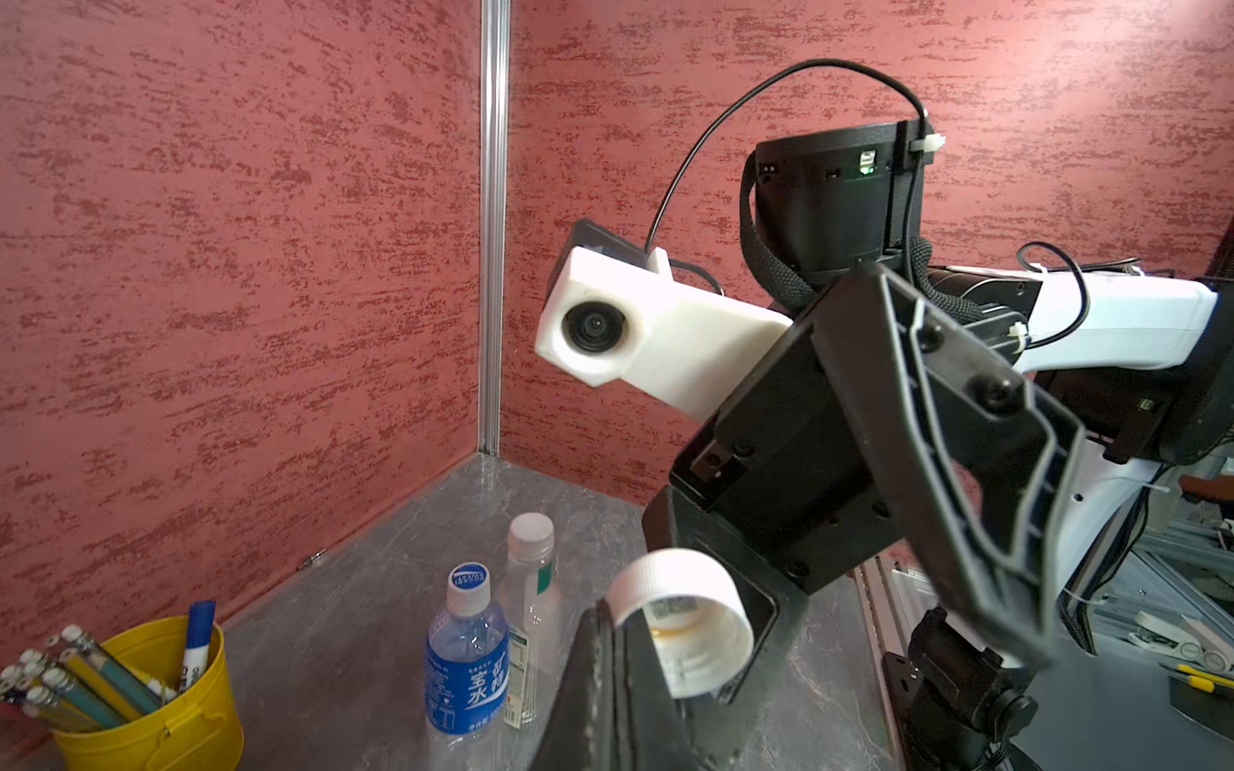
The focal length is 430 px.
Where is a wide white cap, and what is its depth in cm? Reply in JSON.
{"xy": [683, 590], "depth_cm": 8.4}
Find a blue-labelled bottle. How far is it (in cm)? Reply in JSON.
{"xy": [469, 646], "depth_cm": 31.8}
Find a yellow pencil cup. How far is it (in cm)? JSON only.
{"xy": [190, 737], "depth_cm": 32.3}
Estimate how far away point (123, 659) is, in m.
0.345
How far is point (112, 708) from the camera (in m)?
0.292
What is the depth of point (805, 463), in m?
0.146
